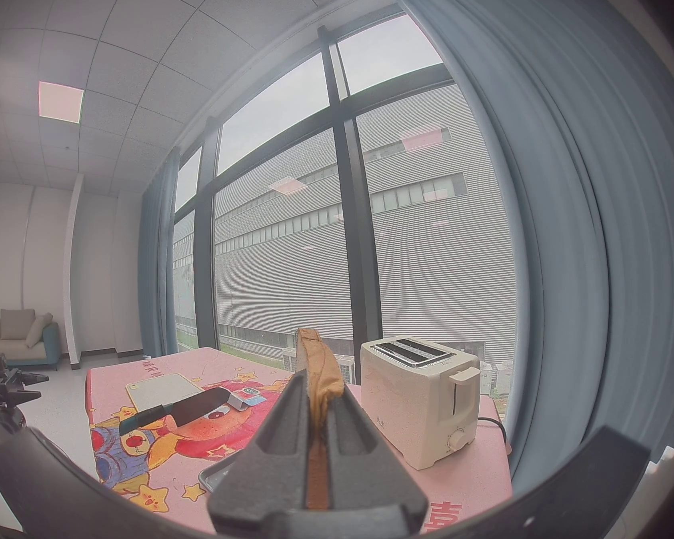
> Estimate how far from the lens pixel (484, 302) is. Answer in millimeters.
~674 millimeters.
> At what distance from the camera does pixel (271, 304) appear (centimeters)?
~126.6 centimeters.
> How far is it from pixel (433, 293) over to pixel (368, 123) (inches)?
~34.4 inches.
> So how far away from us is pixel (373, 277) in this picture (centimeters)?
~87.0 centimeters.
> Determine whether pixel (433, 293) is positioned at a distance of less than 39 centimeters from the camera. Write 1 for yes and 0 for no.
0
